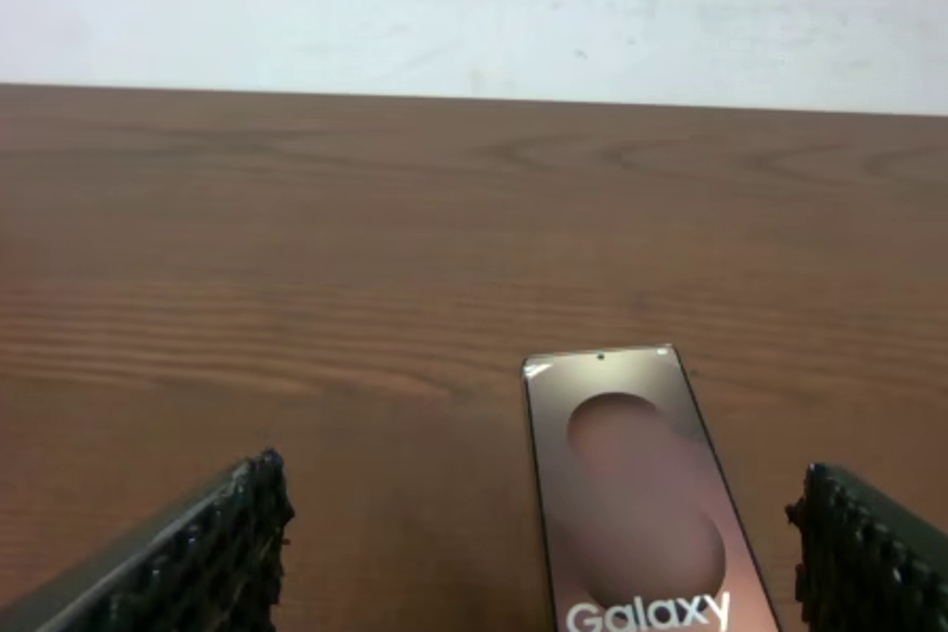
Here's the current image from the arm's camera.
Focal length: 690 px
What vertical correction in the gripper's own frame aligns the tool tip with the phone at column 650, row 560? 0.137 meters down
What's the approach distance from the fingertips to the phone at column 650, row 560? approximately 0.105 meters
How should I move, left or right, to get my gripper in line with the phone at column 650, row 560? right
